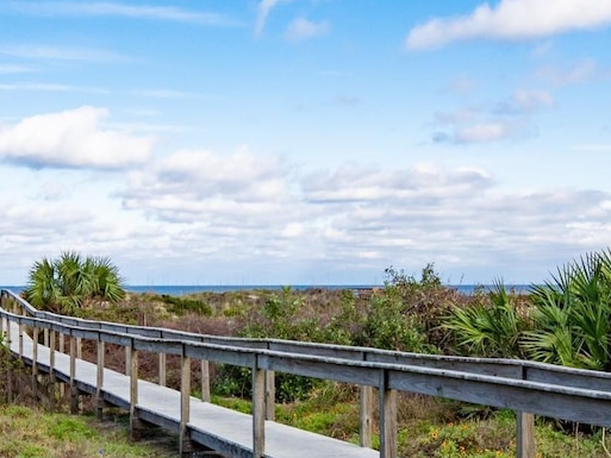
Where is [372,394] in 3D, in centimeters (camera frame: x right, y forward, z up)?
(73, 1084, -183)

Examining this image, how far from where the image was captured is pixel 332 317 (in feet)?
56.7

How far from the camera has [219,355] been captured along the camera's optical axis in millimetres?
9776

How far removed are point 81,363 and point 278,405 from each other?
3.97m

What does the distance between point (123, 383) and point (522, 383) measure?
9937 millimetres

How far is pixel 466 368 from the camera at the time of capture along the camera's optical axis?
9636 millimetres

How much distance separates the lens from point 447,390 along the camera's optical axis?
6.37m

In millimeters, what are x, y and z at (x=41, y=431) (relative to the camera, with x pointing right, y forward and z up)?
(-3301, 11944, -2523)

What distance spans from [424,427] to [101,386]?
15.9 ft

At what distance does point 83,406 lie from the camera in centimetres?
1524

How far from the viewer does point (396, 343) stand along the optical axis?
49.2 feet

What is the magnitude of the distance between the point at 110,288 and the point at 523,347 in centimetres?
1689

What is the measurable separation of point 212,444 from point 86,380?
553cm

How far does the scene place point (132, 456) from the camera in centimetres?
1016

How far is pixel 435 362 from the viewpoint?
9.89 metres

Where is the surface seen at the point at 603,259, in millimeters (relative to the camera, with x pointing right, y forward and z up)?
(3659, 12514, -407)

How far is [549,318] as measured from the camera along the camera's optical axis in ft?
40.3
